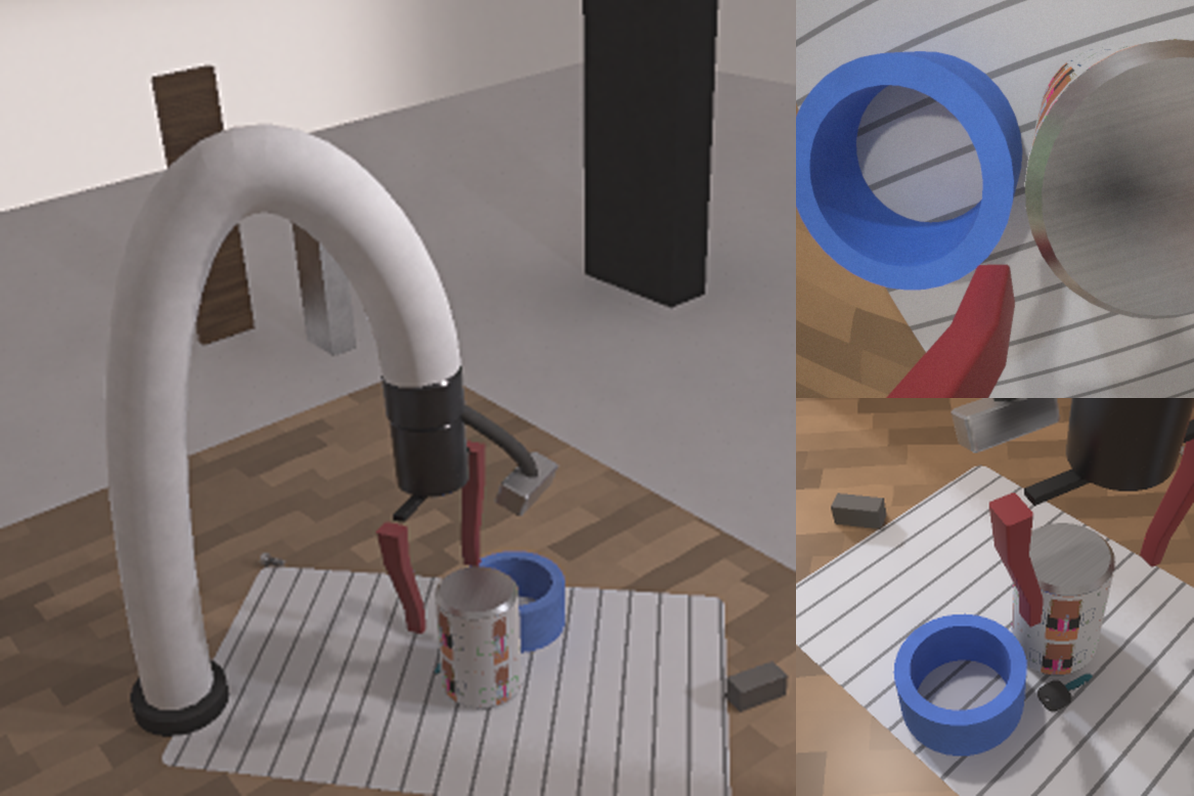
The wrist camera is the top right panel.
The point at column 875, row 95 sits 0.203 m from the camera.
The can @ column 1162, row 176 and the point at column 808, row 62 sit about 0.190 m from each other.
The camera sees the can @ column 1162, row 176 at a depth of 0.089 m.
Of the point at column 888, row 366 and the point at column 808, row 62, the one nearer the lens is the point at column 808, row 62.
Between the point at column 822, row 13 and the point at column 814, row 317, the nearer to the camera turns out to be the point at column 822, row 13.
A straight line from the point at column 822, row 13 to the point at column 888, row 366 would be 0.218 m long.
